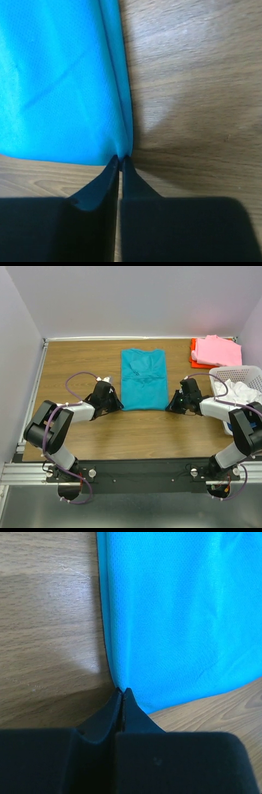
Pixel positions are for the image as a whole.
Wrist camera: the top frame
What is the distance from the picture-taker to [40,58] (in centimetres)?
13.7

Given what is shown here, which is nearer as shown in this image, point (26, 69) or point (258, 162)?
point (258, 162)

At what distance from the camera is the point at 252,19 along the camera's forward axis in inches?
3.42

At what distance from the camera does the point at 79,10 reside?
111 mm

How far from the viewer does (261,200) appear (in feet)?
0.374

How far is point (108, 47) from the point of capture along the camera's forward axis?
0.117 m

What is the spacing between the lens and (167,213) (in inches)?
1.28

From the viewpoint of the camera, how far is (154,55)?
11.3 cm

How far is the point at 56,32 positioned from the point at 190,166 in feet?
0.365

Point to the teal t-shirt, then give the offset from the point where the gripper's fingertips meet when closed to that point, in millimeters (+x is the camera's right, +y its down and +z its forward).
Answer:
[35, 76], offset (-58, -58, -3)

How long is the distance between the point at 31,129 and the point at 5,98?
0.118 feet

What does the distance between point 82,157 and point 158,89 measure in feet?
0.243

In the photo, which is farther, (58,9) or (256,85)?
(58,9)

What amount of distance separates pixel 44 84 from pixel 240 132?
12.4cm

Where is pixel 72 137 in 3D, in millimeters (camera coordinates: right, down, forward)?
(-42, 4, 151)

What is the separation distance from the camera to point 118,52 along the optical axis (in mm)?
117

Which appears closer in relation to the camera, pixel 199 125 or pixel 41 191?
pixel 199 125

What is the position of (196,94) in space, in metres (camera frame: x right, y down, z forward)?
(0.034, -0.019, 0.110)
